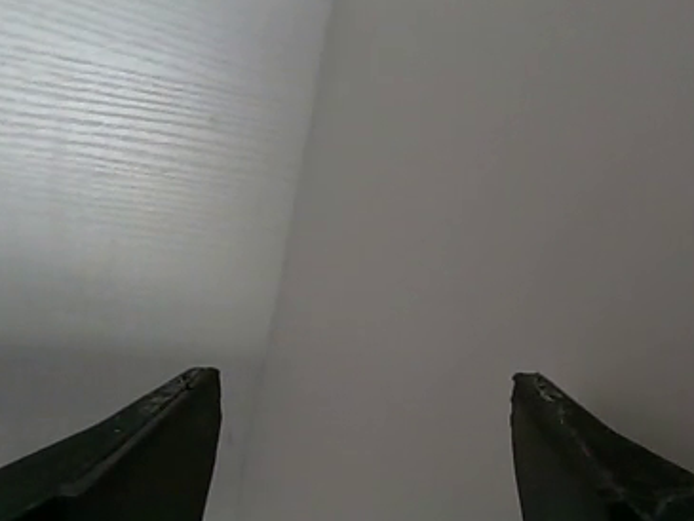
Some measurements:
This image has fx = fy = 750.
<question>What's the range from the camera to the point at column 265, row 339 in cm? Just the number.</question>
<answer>32.7</answer>
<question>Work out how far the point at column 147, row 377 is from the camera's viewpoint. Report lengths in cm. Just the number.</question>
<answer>30.9</answer>
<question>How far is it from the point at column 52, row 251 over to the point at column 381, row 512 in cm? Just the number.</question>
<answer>16.3</answer>
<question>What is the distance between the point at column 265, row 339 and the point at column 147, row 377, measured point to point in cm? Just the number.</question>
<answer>5.2</answer>
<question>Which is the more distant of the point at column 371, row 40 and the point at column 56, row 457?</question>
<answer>point at column 371, row 40</answer>
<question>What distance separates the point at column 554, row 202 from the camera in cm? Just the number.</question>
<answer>16.8</answer>
